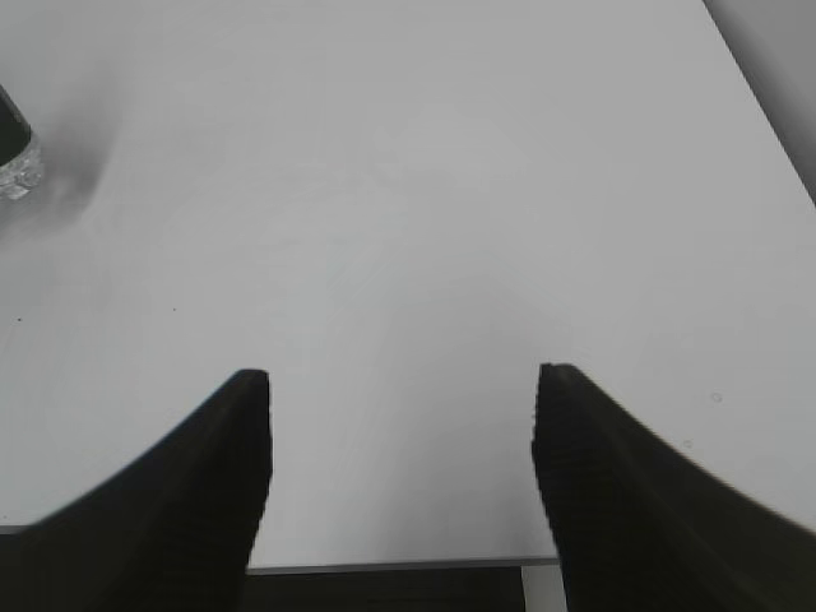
the bottle ahead of fingertips along the tool axis ... 301 millimetres
the bottle side relative to gripper (left/right) ... left
